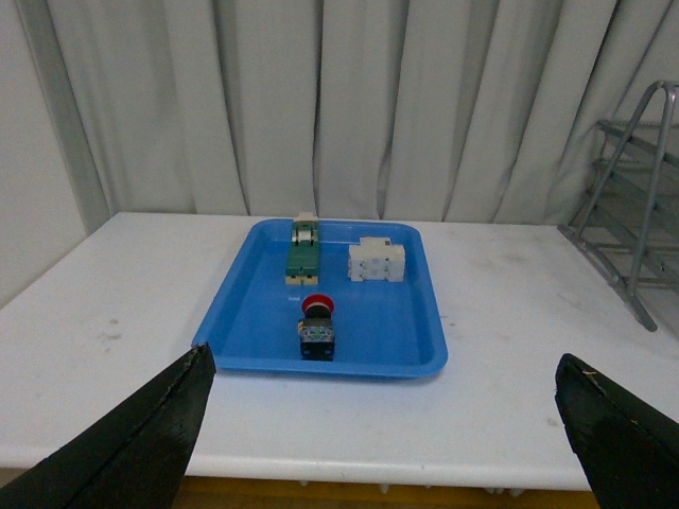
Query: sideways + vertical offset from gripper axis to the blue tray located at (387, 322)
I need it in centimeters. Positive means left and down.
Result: -5.2, 25.8
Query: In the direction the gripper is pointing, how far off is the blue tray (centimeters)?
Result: 33.6
